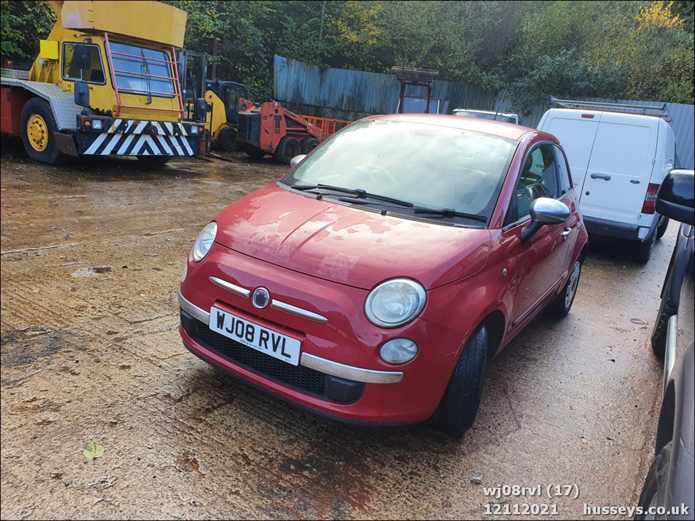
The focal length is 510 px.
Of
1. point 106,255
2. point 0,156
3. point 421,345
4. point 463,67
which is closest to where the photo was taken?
point 421,345

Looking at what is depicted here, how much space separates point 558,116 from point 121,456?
22.4ft

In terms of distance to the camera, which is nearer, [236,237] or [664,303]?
[236,237]

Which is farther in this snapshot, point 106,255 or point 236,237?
point 106,255

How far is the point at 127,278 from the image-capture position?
13.9 ft

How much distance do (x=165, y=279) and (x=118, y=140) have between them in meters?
4.82

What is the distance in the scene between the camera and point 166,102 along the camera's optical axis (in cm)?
930

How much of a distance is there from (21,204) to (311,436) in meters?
3.92

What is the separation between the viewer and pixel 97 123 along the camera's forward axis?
7.61 meters

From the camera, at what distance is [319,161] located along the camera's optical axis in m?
3.49

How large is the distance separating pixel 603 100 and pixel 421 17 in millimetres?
7519

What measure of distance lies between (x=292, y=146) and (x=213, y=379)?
36.1 ft

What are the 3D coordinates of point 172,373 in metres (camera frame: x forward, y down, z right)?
(2.97, 0.65, -1.01)

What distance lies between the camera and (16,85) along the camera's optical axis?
8.36 metres

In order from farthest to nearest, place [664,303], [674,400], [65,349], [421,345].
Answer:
1. [664,303]
2. [65,349]
3. [421,345]
4. [674,400]

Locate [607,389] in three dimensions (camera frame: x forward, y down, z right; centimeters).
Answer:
(348, 87, 176)

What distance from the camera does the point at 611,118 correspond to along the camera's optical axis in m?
6.68

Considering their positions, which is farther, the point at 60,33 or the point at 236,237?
the point at 60,33

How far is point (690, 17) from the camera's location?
20406 mm

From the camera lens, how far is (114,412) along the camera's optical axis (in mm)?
2570

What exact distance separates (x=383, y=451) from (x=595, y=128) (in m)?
5.89

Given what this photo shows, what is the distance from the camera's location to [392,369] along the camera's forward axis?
223 cm

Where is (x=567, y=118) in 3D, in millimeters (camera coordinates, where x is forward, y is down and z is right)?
(7035, -1940, 3001)
